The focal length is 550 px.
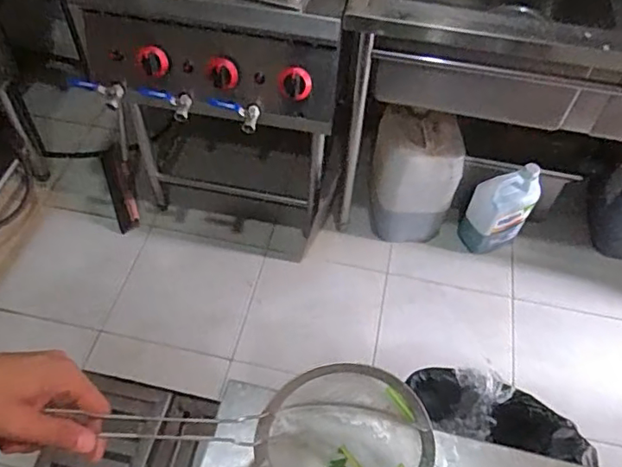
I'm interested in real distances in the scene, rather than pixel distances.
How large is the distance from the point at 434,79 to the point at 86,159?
1.27 metres

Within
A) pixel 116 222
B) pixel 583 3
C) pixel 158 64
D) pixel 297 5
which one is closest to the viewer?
pixel 297 5

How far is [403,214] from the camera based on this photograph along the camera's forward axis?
1701 mm

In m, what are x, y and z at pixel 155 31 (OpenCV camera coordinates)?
(-0.341, -0.441, 1.195)

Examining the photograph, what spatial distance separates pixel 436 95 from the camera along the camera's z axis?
1339 millimetres

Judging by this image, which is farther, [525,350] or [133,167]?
[133,167]

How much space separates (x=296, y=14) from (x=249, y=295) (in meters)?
0.85

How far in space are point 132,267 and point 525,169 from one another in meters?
1.23

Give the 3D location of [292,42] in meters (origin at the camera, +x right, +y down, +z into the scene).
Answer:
(-0.040, -0.408, 1.172)

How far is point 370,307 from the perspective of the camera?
1730mm

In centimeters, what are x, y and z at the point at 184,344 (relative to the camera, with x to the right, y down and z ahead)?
(-36.5, 32.0, 157.6)

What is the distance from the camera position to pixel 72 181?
1904 millimetres

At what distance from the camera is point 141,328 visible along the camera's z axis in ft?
5.29

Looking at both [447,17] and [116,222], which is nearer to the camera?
[447,17]

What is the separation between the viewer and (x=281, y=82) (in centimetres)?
124.4

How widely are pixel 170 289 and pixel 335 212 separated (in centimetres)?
58.3

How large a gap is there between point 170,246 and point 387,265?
0.70m

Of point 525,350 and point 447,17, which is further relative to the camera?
point 525,350

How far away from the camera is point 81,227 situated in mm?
1800

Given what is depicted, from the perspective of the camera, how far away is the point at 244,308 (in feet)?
5.38

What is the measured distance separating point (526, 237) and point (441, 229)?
28.7cm

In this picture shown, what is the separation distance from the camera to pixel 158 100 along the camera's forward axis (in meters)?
1.29

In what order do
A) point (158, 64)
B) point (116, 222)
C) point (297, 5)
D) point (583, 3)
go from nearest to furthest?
point (297, 5) < point (158, 64) < point (583, 3) < point (116, 222)
